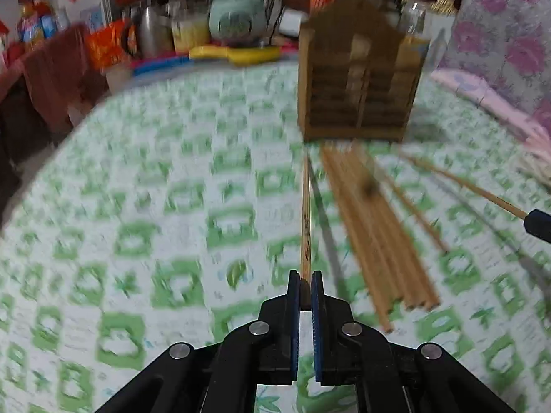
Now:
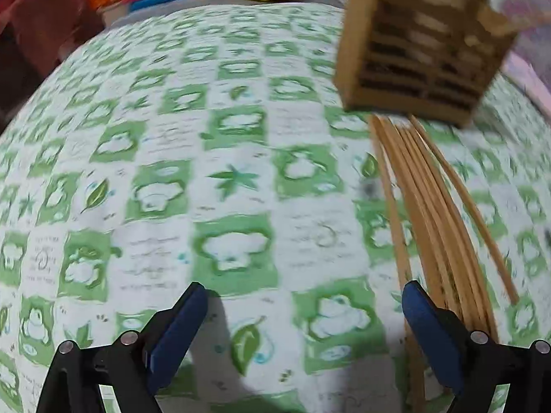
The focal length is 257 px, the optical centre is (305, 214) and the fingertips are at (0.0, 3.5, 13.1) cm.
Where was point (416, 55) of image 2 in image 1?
[346, 97]
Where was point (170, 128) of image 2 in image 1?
[189, 163]
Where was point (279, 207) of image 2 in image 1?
[258, 202]
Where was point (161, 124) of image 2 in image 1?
[182, 161]
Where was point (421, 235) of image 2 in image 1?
[350, 212]
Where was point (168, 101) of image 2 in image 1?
[185, 147]
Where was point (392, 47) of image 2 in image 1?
[327, 95]
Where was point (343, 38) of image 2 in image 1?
[298, 93]
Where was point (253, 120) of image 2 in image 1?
[242, 157]
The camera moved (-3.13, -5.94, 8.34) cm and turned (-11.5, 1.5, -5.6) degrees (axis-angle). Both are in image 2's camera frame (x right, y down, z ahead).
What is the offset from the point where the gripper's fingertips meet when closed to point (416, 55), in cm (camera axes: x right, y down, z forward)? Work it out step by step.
Match in image 1: (346, 97)
Lens distortion: too large to triangulate
Estimated depth ≈ 15.8 cm
Right of the camera ≈ 8.6 cm
Down from the camera ≈ -12.4 cm
Offset = (right, down, depth) - fingertips = (8.6, -12.4, 15.8) - (0.0, 3.5, 13.1) = (8.6, -15.9, 2.7) cm
Would the fingertips close on that exact spot? no
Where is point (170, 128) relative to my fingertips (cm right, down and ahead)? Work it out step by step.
Match in image 1: (189, 163)
Lens distortion: too large to triangulate
Estimated depth ≈ 16.5 cm
Right of the camera ≈ -10.1 cm
Down from the camera ≈ -6.4 cm
Offset = (right, down, depth) - fingertips = (-10.1, -6.4, 16.5) - (0.0, 3.5, 13.1) = (-10.1, -9.9, 3.4) cm
Would the fingertips close on that exact spot? no
